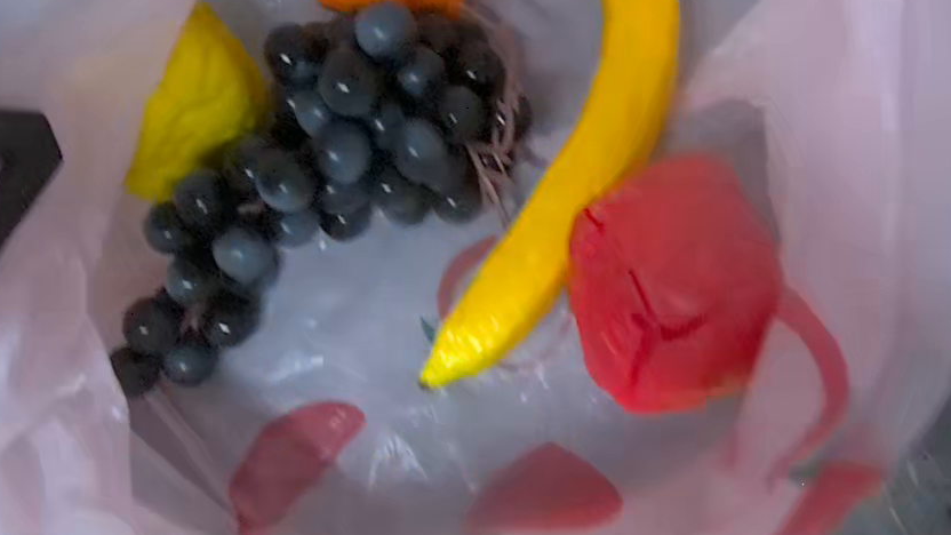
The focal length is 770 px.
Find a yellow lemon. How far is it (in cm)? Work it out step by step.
Pixel: (197, 105)
Edges: (162, 201), (239, 42)
Size in pixels = √((239 - 162)² + (201 - 42)²) = 177 px
Real size ≈ 5.9 cm
Depth = focal length × real size / size in pixels = 770 × 5.9 / 177 = 25.7 cm
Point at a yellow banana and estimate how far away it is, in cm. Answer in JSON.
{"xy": [620, 80], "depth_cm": 26.1}
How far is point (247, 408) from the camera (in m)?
0.284
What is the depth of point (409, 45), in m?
0.243
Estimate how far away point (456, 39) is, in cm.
26.8
